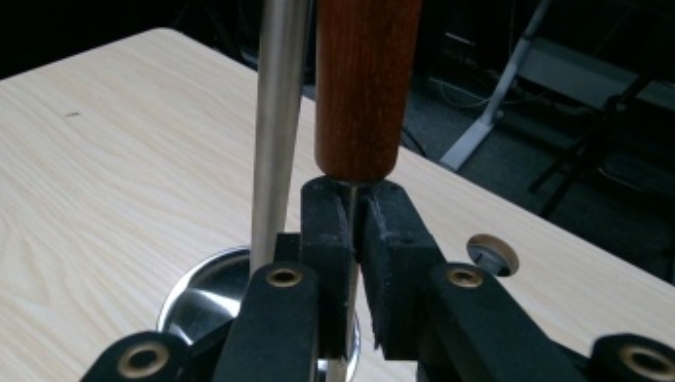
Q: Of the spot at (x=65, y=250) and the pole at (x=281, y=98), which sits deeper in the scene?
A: Looks like the spot at (x=65, y=250).
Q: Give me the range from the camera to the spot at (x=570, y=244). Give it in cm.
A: It's 44cm away.
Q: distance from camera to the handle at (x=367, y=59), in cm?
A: Around 8cm.
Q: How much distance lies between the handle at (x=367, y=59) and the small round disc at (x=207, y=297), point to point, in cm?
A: Around 28cm, point to point.
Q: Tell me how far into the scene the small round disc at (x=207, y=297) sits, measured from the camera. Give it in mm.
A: It's 320mm away.
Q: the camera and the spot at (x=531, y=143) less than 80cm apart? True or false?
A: False.
